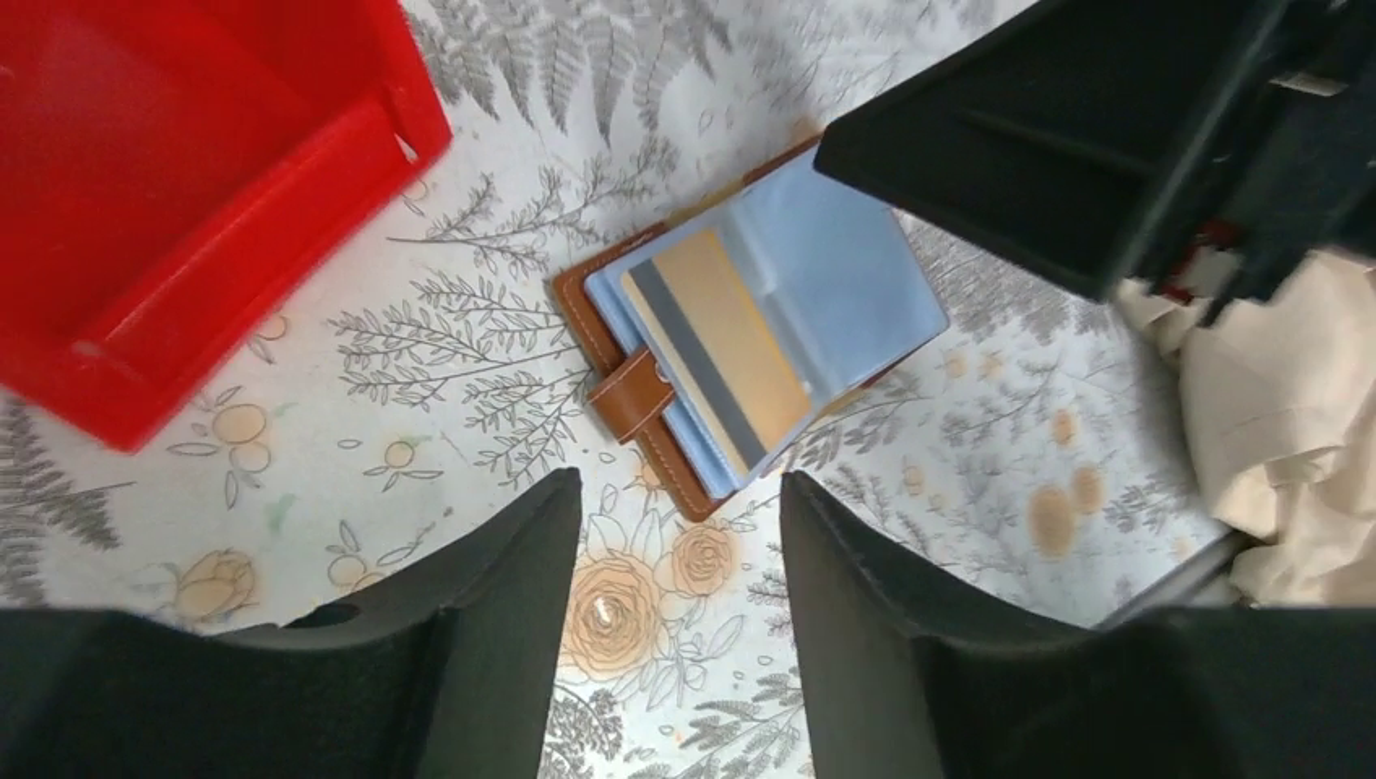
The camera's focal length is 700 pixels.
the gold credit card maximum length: 8 cm
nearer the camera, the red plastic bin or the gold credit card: the red plastic bin
